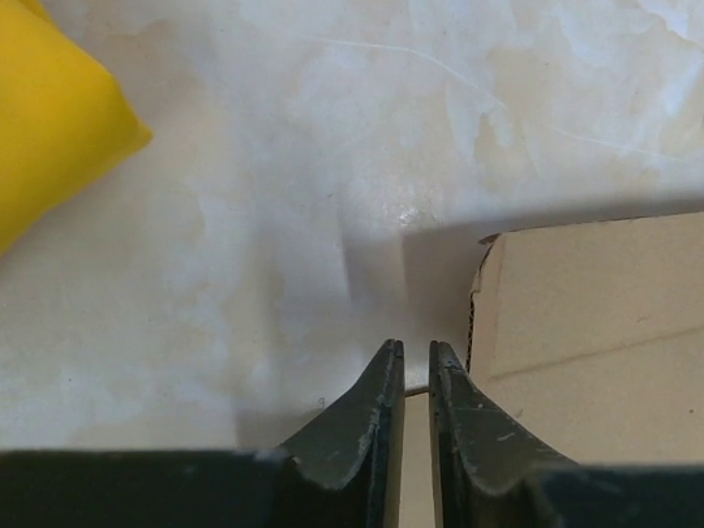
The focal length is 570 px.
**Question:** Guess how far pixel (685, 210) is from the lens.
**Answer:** I'd say 19.1cm.

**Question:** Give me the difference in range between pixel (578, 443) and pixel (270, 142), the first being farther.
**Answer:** Pixel (578, 443) is 4.8cm farther back.

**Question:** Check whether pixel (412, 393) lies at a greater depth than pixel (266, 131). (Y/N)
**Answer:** Y

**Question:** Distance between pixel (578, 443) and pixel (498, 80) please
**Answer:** Approximately 12.9cm.

